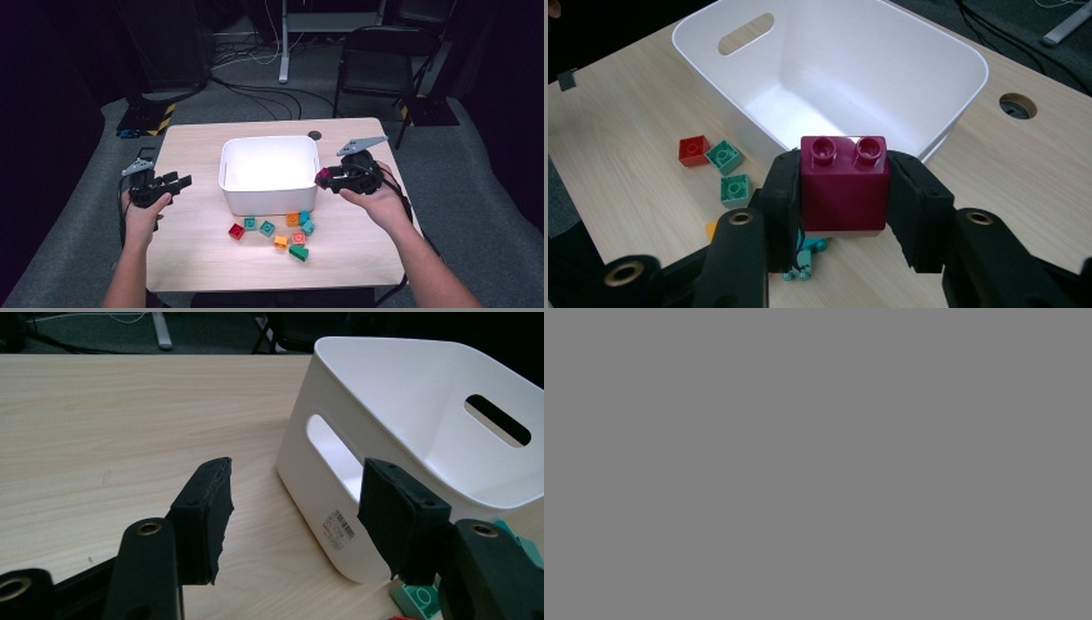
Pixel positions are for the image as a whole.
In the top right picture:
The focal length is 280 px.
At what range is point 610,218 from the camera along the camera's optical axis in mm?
325

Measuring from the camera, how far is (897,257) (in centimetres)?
29.2

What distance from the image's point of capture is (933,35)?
25.8cm

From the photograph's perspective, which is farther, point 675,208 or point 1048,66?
point 1048,66

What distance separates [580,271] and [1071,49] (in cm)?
195.0

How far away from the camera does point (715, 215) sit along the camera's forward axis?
12.70 inches

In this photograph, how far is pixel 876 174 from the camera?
92 mm

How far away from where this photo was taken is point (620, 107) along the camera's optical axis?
0.416 meters

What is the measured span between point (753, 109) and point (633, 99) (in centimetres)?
19.5

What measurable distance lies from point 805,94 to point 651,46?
0.306 metres

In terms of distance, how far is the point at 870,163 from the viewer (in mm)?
93

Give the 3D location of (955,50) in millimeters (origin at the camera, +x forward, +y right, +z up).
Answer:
(249, 122, 92)

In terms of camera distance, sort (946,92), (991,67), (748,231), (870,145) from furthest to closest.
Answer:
(991,67), (946,92), (870,145), (748,231)

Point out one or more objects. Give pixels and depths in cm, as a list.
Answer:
- dark magenta two-stud brick (843,184): 9.3 cm

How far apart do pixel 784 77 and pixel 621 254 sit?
0.986ft

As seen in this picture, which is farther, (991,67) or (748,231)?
(991,67)

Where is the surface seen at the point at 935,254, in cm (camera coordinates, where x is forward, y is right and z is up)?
(7.5, 3.2, -2.7)

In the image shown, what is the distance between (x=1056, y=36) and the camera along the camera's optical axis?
1.356 m
